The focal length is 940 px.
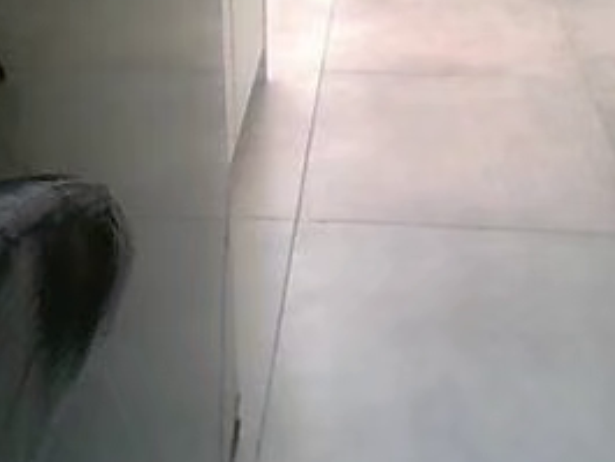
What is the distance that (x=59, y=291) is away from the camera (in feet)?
0.286

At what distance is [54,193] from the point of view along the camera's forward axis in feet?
0.291

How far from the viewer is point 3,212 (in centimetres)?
8.1

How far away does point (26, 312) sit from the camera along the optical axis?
79 millimetres

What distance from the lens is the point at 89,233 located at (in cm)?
9.5
